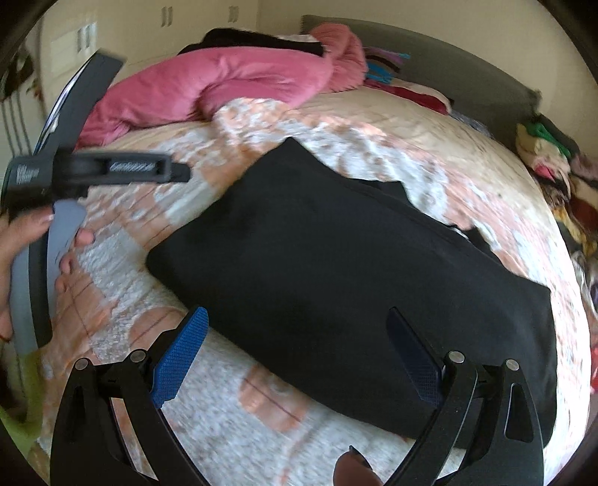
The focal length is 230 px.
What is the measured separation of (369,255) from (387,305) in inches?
1.83

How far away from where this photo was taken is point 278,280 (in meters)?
0.151

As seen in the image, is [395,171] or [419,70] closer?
[395,171]

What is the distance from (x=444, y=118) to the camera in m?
0.959

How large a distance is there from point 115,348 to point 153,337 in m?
0.035

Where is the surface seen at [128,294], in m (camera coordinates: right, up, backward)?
(-0.141, -0.040, -0.150)

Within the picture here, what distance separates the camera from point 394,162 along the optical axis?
36.1 cm

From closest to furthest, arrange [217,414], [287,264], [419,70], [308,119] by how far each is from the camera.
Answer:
1. [217,414]
2. [287,264]
3. [308,119]
4. [419,70]

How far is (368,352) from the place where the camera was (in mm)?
126

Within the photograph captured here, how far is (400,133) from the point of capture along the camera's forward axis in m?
0.520

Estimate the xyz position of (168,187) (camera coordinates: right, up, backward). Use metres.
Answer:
(-0.162, 0.073, -0.249)

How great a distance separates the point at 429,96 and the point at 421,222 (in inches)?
58.36

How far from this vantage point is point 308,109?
0.568 metres

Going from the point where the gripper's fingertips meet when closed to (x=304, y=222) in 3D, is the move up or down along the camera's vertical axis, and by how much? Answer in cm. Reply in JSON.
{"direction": "up", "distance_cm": 5.5}

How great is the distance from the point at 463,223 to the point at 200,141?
0.438 metres

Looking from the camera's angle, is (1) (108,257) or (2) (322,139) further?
(2) (322,139)

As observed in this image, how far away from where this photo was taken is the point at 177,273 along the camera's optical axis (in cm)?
15.4

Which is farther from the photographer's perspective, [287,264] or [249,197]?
[249,197]

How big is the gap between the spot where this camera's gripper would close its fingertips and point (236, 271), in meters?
0.055

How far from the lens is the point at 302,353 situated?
135 millimetres

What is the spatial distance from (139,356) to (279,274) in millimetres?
103

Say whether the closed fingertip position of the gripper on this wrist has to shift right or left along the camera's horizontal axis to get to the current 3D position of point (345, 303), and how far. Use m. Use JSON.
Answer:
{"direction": "right", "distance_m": 0.030}

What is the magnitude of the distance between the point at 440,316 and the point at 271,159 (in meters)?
0.227

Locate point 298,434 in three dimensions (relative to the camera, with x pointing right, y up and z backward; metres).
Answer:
(0.001, -0.115, -0.104)

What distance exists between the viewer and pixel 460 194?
32.9 centimetres

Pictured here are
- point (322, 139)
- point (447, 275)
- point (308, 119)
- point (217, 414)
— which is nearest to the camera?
point (217, 414)

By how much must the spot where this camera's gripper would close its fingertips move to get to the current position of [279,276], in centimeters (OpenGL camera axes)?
(-1.3, 1.6, -2.3)
